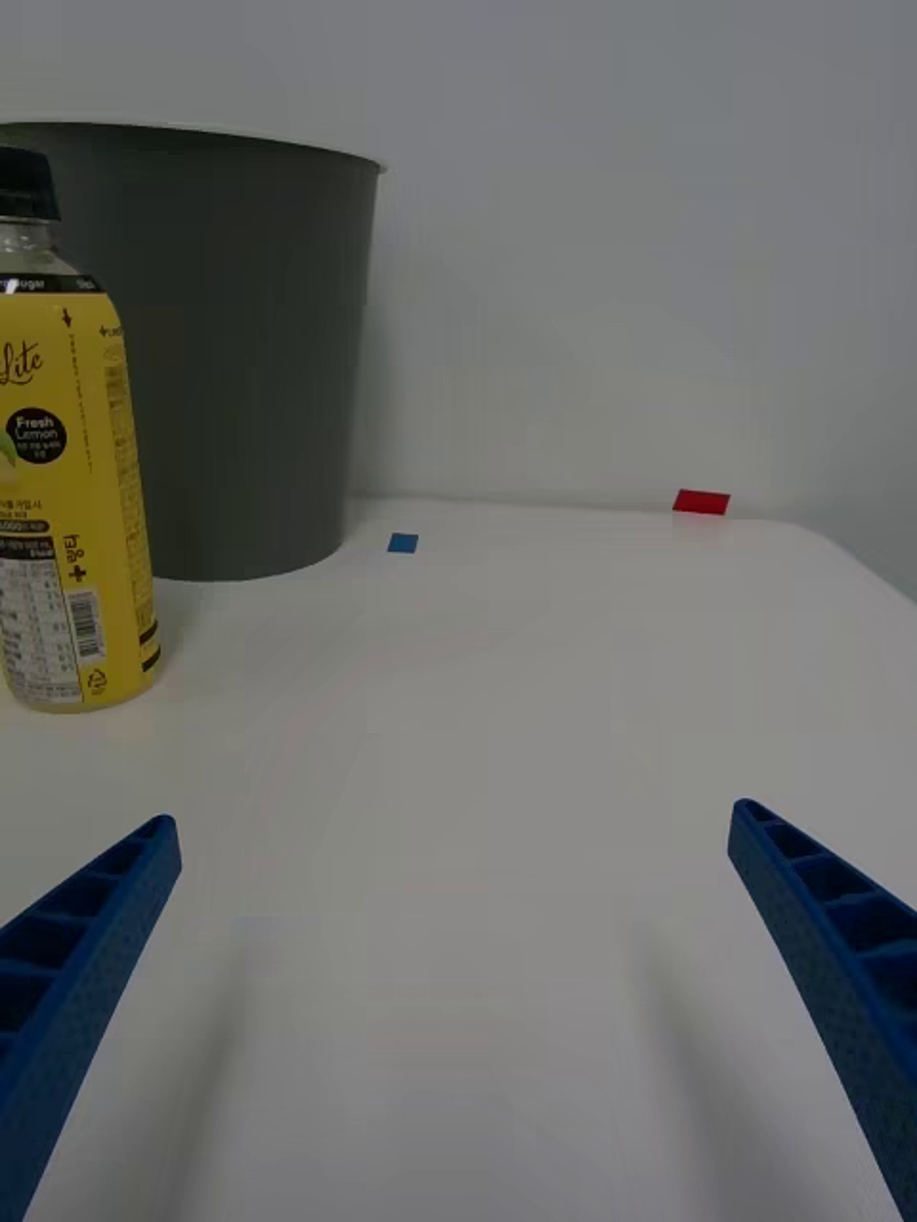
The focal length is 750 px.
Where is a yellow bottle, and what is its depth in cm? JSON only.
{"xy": [75, 558], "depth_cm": 28.4}
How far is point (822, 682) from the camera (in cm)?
37.6
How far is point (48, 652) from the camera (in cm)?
29.6
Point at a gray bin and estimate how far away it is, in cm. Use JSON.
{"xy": [239, 298], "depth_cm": 37.3}
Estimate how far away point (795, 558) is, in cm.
54.0
